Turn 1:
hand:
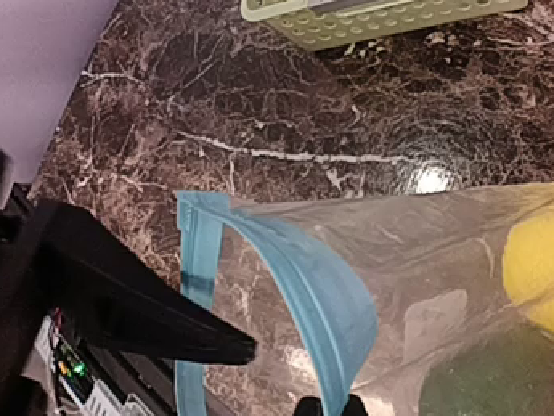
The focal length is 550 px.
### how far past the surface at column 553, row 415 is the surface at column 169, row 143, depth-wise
33.3 centimeters

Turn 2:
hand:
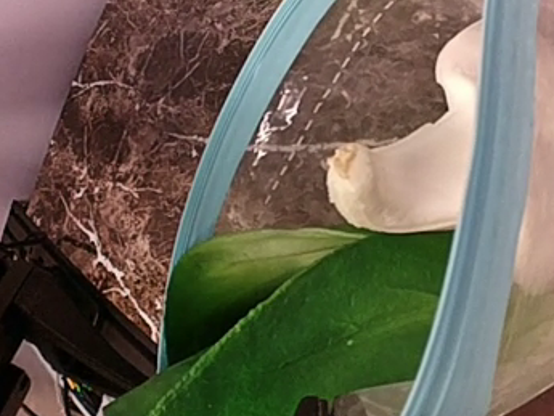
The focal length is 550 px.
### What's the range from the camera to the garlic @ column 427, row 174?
11.8 centimeters

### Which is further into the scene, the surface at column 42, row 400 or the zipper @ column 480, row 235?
the surface at column 42, row 400

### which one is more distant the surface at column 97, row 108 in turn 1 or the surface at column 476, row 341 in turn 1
the surface at column 97, row 108 in turn 1

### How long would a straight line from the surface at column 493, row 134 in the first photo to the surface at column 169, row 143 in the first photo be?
32.3 centimeters

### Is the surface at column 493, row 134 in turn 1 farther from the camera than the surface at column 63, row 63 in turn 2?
no

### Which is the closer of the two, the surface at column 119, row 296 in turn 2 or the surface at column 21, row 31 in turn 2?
the surface at column 119, row 296 in turn 2

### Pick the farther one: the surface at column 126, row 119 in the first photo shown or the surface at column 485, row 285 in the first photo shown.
the surface at column 126, row 119 in the first photo shown

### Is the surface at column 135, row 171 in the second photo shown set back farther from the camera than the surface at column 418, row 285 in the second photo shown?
yes

